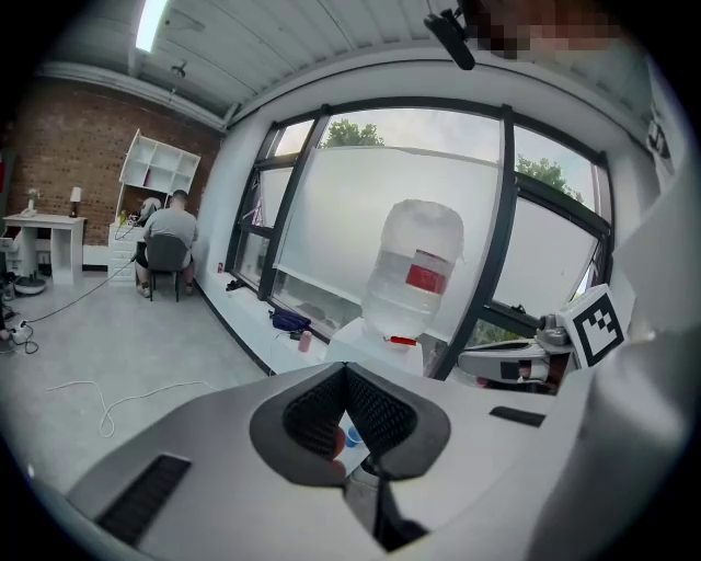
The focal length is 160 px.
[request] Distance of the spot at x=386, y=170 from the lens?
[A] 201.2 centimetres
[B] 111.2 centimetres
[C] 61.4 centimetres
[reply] B
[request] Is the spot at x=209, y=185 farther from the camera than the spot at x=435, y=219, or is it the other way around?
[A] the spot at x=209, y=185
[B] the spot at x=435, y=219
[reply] A
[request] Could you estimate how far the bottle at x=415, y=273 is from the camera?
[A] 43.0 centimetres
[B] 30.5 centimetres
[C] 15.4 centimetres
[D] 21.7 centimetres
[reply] A
